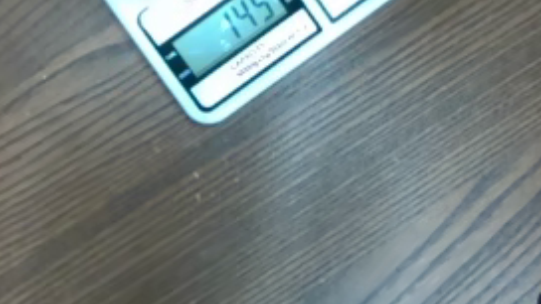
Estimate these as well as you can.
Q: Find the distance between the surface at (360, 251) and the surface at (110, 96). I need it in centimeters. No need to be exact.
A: 14
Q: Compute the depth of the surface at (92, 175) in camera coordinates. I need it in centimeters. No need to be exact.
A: 31
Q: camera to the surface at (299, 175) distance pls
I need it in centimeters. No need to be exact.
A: 32
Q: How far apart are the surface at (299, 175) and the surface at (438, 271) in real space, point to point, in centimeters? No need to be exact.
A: 8
